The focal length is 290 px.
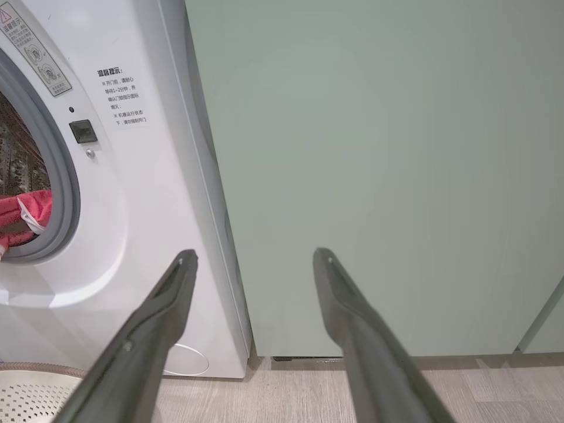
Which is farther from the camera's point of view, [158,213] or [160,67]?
[158,213]

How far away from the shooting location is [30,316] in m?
0.439

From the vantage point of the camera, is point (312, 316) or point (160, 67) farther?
point (312, 316)

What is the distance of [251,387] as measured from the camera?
21.27 inches

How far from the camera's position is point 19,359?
53.0cm

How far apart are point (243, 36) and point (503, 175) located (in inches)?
11.58

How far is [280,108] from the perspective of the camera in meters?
0.281

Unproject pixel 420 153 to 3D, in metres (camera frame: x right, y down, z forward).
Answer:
(0.138, -0.058, 0.306)

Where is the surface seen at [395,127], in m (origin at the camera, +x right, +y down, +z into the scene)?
(0.107, -0.079, 0.292)

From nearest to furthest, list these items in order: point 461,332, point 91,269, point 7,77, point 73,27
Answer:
1. point 73,27
2. point 7,77
3. point 91,269
4. point 461,332

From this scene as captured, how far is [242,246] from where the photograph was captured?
1.200ft

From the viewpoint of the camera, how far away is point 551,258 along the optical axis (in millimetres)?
380

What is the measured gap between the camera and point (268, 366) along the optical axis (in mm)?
577

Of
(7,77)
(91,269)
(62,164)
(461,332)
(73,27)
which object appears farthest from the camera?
(461,332)

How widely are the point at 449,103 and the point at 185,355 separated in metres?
0.523

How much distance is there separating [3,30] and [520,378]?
0.900 m

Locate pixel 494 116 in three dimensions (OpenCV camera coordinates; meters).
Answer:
(0.198, -0.088, 0.288)

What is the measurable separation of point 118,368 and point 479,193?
0.373 m

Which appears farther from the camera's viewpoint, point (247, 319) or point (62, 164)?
point (247, 319)

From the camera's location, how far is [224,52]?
256 mm

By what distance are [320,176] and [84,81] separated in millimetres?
242

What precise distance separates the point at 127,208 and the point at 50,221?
0.138 metres

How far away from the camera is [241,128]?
0.289 meters
